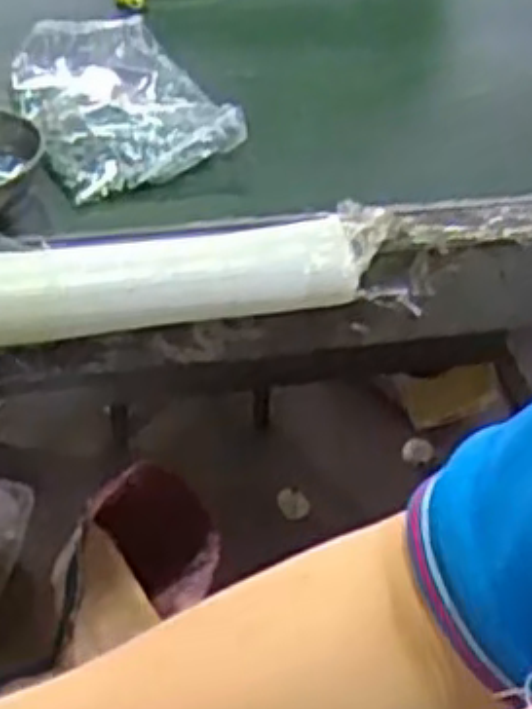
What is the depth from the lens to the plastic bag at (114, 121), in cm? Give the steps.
Edge pixels: (65, 192), (241, 108)
True size parallel to the image plane: about 18.4 cm
Size in pixels = sqrt((241 - 65)^2 + (192 - 108)^2) = 195 px
Focal length: about 1150 px
Distance from the camera = focal length * true size / size in pixels = 1150 * 18.4 / 195 = 108.5 cm
